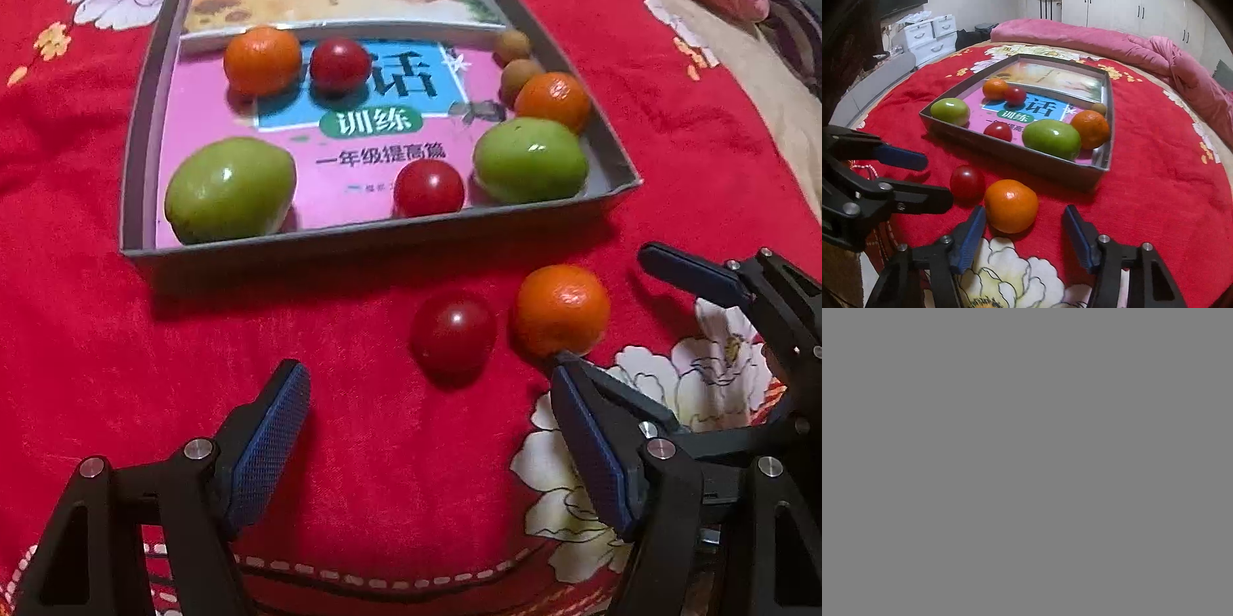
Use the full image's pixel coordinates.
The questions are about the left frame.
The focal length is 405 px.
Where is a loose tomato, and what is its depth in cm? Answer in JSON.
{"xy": [453, 334], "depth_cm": 14.3}
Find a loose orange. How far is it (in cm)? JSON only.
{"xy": [561, 310], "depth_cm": 15.0}
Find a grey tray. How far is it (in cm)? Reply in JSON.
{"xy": [139, 126], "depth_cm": 12.9}
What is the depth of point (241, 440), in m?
0.076
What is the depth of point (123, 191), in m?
0.109
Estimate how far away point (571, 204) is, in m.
0.163
